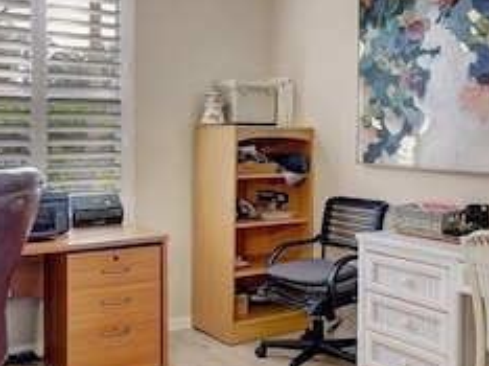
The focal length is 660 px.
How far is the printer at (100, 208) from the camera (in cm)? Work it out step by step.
Edges: (71, 211), (124, 208)
True span ≈ 30.0 cm
Span in pixels = √((124 - 71)² + (211 - 208)²) = 53 px
Distance from the camera = focal length · true span / span in pixels = 660 · 30.0 / 53 = 373.6 cm
